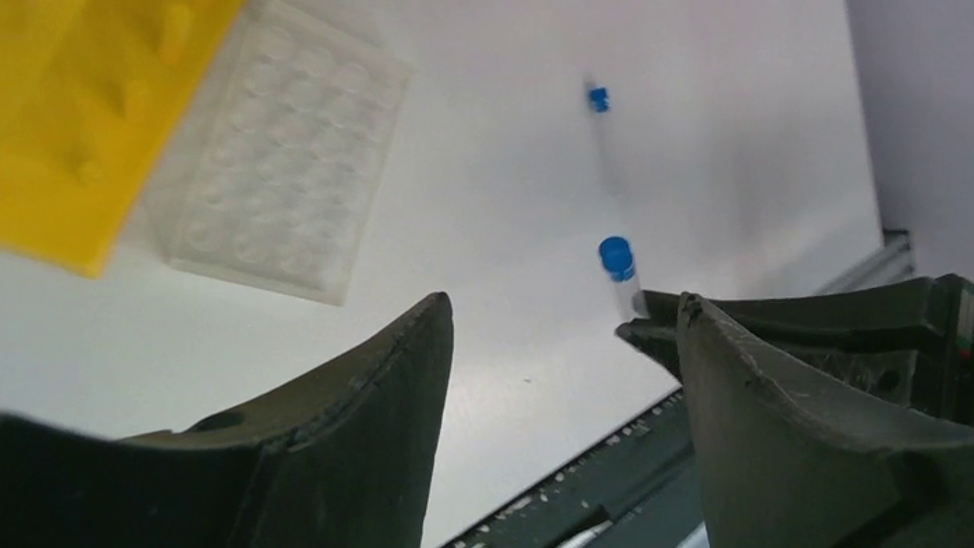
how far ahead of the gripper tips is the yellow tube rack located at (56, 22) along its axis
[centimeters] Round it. 9
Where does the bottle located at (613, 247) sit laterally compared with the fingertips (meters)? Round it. right by 0.02
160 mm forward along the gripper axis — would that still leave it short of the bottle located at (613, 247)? no
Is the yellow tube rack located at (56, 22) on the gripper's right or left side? left
